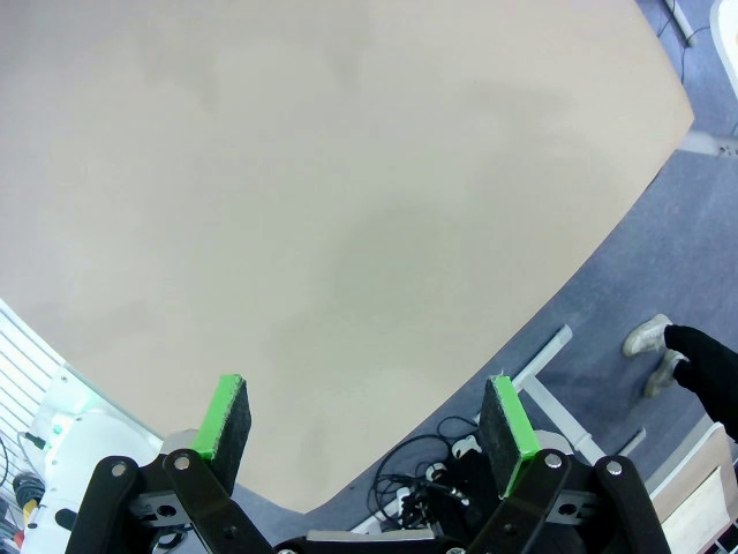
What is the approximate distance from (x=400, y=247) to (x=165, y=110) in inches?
7.88

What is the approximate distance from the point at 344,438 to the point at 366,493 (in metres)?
1.357

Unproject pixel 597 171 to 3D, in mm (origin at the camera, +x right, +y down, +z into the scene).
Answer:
(202, -101, 326)

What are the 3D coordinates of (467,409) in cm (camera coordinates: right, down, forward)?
(36.3, 46.1, 148.6)

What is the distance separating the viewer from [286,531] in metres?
1.532

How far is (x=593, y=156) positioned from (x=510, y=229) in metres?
0.106

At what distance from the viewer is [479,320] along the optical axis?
1.148 ft

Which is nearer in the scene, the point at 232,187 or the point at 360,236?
the point at 232,187

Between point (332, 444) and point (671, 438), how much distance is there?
2.534 m

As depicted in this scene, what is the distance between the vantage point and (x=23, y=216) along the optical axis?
246 mm

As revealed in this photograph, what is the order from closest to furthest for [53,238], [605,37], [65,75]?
[65,75], [53,238], [605,37]

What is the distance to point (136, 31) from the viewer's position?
22.4 centimetres

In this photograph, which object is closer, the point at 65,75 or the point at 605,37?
the point at 65,75

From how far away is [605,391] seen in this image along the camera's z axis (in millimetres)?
1614

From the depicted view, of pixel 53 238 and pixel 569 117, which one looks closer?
pixel 53 238

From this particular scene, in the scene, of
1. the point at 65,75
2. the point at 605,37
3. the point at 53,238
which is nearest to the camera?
the point at 65,75

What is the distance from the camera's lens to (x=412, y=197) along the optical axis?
305mm

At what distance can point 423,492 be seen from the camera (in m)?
1.422

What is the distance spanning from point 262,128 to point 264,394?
0.209m

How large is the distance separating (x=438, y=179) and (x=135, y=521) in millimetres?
284

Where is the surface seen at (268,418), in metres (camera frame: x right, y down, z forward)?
(-0.088, 0.115, 0.343)

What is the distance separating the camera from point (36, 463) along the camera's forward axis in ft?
1.378

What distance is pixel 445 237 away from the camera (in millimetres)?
319
